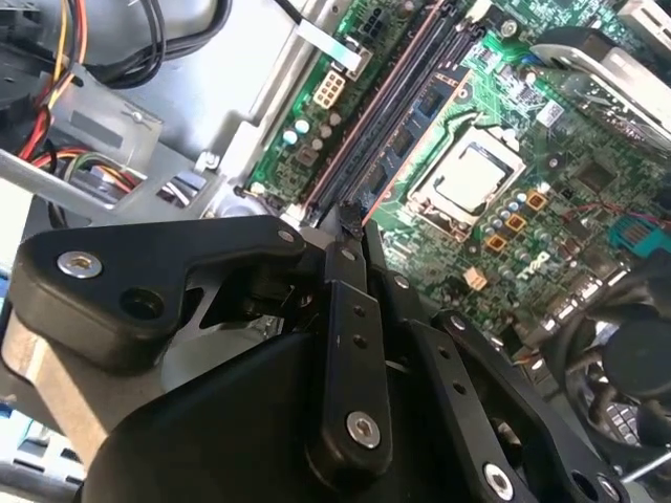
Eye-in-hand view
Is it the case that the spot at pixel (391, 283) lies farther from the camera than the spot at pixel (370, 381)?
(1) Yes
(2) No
(1) Yes
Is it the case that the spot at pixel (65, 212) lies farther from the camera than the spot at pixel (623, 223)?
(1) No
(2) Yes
(1) No
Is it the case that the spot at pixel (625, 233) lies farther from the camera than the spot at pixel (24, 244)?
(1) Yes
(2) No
(1) Yes
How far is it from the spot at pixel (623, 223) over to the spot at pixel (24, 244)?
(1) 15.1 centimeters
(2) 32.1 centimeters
(2) 32.1 centimeters
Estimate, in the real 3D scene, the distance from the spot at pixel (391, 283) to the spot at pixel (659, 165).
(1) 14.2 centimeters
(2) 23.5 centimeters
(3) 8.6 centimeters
(2) 23.5 centimeters
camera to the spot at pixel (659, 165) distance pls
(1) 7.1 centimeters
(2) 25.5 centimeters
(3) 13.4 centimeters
(2) 25.5 centimeters
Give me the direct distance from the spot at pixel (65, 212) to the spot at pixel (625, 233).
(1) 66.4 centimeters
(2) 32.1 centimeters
(2) 32.1 centimeters
